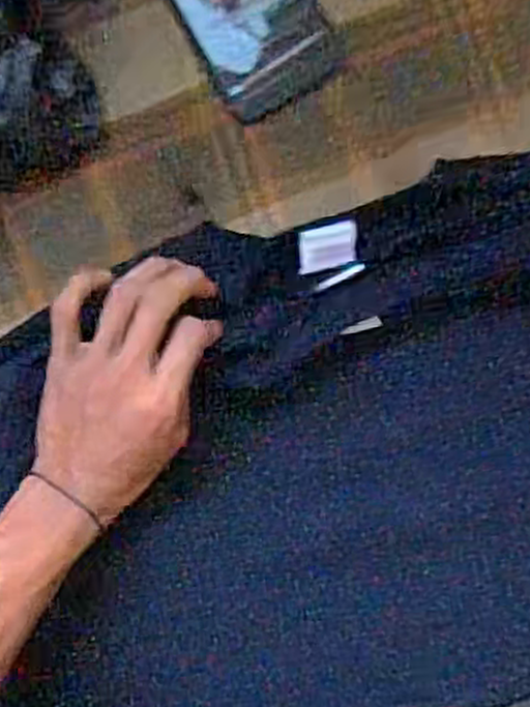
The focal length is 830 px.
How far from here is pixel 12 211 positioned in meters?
0.520

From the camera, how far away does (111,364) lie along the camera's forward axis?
0.464 m

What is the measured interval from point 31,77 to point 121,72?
5.6 centimetres

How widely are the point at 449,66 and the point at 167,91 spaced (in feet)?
0.622

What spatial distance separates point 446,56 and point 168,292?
0.869 feet

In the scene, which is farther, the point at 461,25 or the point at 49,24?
the point at 461,25

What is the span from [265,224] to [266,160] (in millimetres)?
40

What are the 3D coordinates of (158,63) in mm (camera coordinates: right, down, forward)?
(-68, -176, 546)

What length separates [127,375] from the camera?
1.513ft

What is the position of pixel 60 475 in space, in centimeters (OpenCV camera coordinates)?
(-11.9, 7.1, 47.0)

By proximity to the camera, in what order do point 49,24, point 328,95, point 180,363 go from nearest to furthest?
point 180,363, point 49,24, point 328,95

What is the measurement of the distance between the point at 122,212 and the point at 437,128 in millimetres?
219

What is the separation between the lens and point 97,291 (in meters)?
0.477

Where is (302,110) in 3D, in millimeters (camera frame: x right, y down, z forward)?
(22, -152, 569)

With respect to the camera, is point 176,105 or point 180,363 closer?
point 180,363

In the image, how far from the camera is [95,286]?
0.475 metres

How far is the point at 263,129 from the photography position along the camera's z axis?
56.1 cm

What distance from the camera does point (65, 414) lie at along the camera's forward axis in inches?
18.57

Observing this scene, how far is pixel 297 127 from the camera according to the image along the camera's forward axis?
0.568 m

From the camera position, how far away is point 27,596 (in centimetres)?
41.4

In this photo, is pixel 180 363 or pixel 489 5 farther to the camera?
pixel 489 5

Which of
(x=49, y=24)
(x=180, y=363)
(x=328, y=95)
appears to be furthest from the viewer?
(x=328, y=95)

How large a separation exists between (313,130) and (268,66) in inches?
1.89
